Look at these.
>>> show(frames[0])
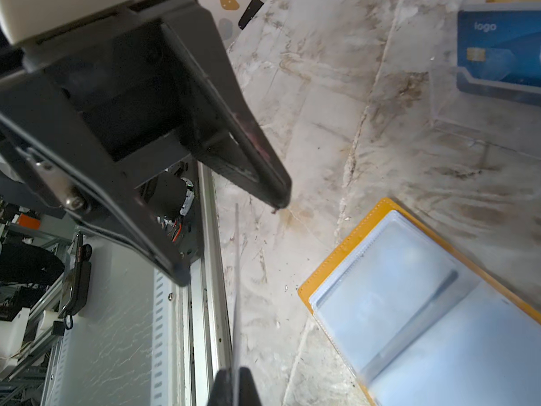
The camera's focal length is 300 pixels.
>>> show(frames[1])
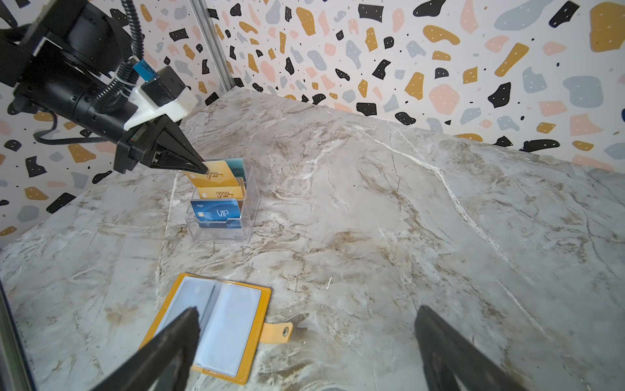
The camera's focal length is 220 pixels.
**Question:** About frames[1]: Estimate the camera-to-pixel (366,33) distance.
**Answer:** Around 46.8 cm.

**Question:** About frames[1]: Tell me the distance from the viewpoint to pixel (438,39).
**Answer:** It's roughly 40.6 cm from the lens.

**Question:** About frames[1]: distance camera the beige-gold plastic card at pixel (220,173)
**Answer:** Depth: 36.6 cm.

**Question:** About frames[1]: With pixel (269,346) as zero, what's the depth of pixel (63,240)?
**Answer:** My estimate is 16.4 cm.

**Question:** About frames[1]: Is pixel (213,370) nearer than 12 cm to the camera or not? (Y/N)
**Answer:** N.

